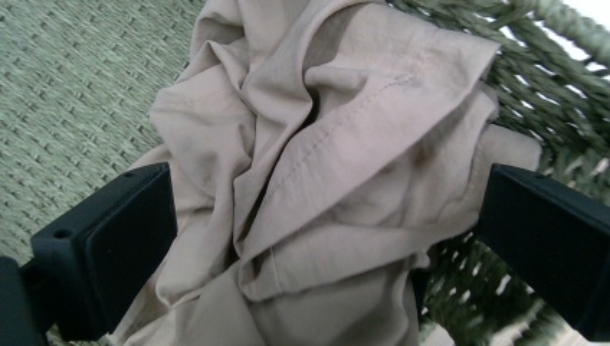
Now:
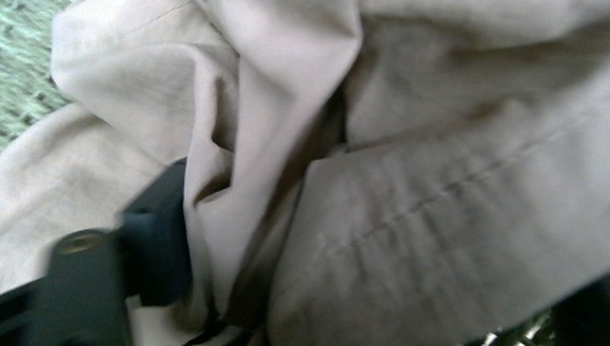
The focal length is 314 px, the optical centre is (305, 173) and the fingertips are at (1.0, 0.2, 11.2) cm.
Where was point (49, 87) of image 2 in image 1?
[138, 133]
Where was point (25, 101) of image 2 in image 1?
[122, 142]
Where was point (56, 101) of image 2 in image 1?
[141, 142]
